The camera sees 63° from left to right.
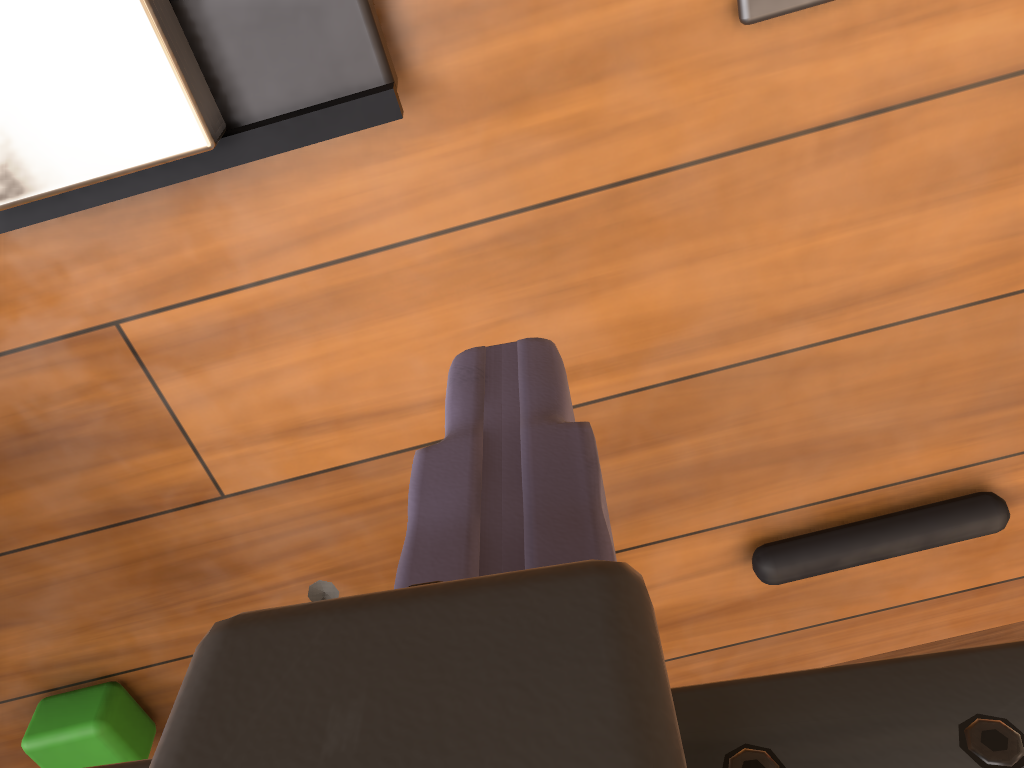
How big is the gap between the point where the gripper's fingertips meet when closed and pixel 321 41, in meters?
0.227

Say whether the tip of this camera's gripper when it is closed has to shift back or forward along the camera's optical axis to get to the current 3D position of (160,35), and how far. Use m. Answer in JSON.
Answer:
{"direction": "forward", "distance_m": 0.135}

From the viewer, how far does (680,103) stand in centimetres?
37.0

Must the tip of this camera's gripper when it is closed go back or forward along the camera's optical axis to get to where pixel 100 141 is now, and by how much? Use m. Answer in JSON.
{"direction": "forward", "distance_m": 0.153}

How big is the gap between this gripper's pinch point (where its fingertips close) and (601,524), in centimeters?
5.6

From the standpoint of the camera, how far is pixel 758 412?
0.473 meters

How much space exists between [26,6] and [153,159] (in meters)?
0.062

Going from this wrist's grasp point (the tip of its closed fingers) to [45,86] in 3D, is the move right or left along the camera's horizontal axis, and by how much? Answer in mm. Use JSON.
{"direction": "left", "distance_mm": 169}

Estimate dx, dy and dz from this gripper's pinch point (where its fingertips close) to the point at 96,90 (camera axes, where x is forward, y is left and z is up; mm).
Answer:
(143, 152, 111)

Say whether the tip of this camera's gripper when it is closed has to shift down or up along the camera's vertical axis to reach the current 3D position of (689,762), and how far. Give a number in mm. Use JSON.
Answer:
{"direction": "down", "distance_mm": 26}

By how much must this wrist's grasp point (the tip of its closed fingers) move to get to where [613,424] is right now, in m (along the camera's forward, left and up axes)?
(0.311, -0.057, -0.019)

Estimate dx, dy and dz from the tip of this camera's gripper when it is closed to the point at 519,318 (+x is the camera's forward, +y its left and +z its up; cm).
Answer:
(26.7, -0.3, 3.8)

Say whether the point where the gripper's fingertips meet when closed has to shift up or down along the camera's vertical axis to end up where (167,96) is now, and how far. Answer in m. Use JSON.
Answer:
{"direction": "up", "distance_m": 0.110}

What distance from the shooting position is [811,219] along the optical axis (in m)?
0.408

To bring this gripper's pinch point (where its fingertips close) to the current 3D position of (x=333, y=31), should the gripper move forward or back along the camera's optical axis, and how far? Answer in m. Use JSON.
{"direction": "forward", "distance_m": 0.163}

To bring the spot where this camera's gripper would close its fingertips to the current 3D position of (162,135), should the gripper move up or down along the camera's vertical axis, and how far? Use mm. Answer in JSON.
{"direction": "up", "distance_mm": 97}

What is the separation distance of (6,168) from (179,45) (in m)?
0.082

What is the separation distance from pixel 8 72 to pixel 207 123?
68mm

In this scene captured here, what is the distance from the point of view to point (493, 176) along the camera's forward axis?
15.03 inches

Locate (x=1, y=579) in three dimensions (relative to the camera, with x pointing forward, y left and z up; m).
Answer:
(0.495, 0.305, -0.117)
